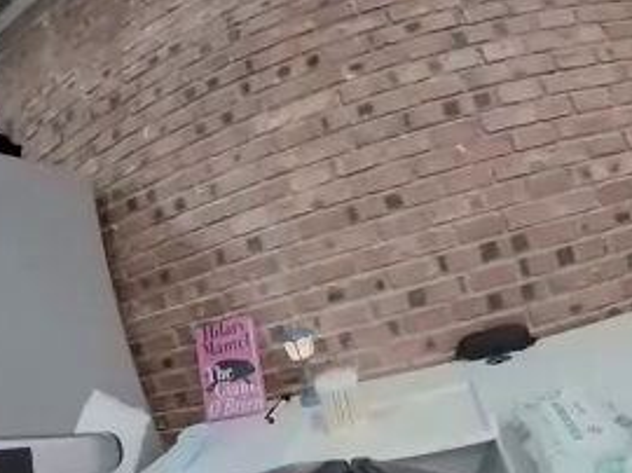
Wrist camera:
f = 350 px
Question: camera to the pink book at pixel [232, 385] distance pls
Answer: 83.3 cm

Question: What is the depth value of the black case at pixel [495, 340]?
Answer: 74.5 cm

